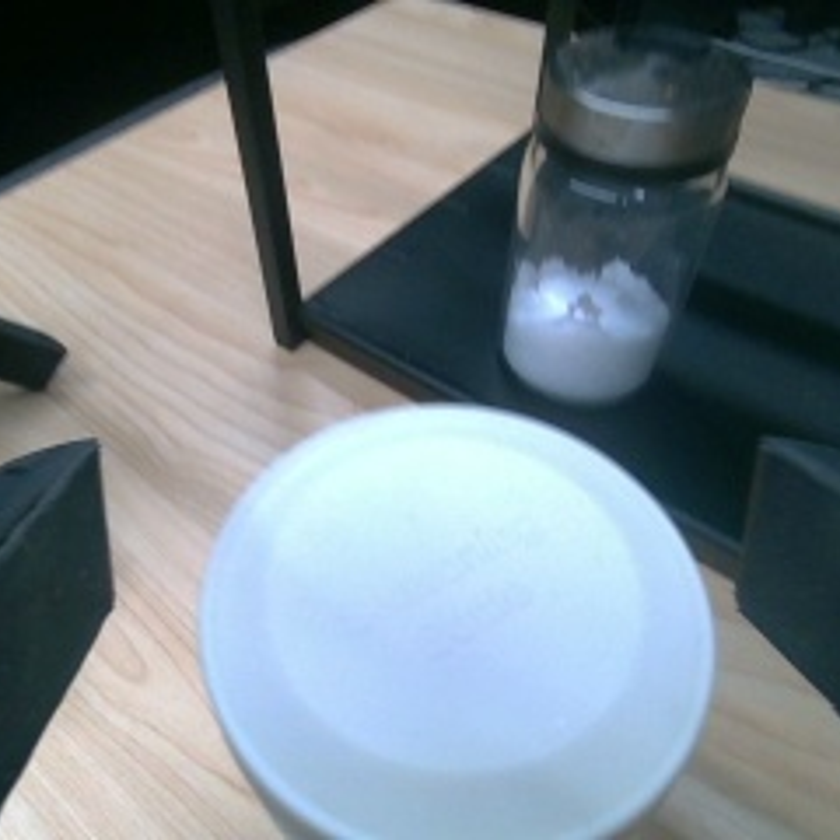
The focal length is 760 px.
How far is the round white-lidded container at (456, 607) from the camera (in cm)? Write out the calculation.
Actual size ≈ 5.4 cm
Opposite edges: (201, 623), (712, 623)
Size in the image = 712 − 201 = 511 px
Distance from the camera = focal length × actual size ÷ size in the image = 760 × 5.4 ÷ 511 = 8.0 cm
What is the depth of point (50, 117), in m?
1.196
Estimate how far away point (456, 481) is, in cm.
9.2
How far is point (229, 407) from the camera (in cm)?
29.5
